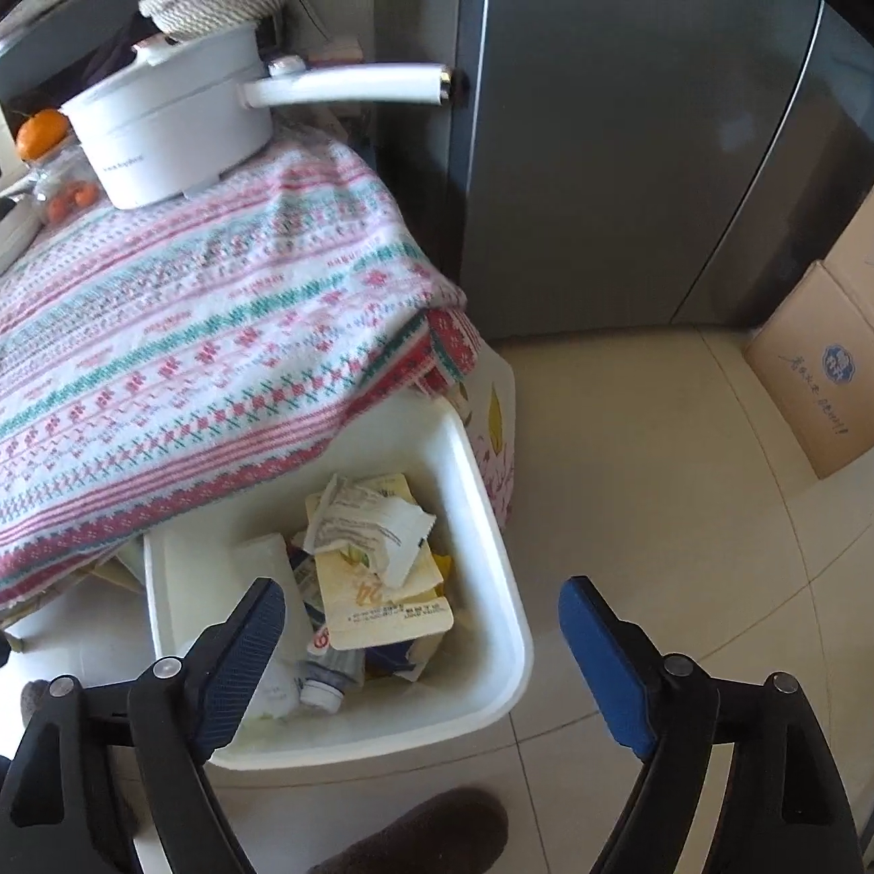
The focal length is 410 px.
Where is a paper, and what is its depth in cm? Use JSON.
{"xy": [367, 525], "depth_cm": 31.5}
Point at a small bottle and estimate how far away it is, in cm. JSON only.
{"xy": [327, 680], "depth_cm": 27.2}
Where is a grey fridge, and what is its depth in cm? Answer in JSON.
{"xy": [622, 169], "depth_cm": 31.3}
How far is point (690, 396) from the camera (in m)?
0.595
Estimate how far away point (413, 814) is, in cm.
35.5
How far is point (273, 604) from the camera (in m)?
0.101
